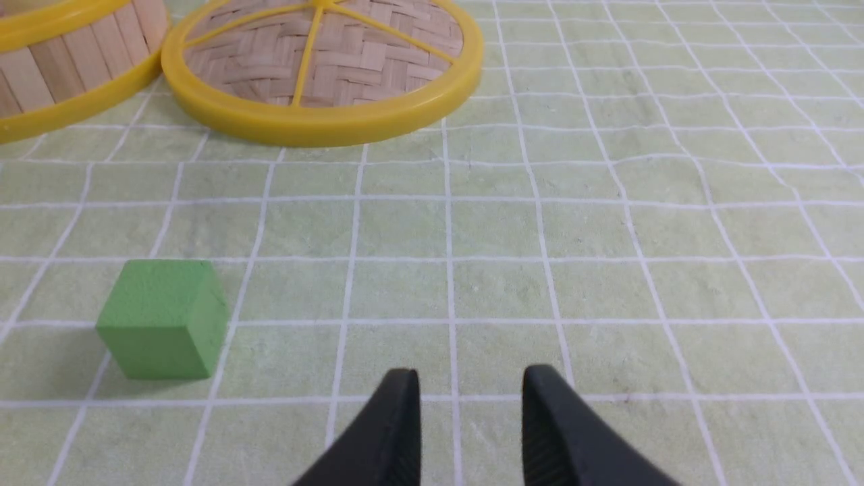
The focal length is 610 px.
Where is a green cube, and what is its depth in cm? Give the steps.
Location: (163, 317)
Edge pixels: (98, 318), (228, 321)
Apparent span = sqrt((228 - 98)^2 + (321 - 318)^2) = 130 px
Actual span ≈ 5.0 cm
Distance from the camera = focal length * actual span / apparent span = 610 * 5.0 / 130 = 23.5 cm
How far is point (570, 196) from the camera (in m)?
0.334
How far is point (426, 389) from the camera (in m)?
0.247
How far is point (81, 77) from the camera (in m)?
0.372
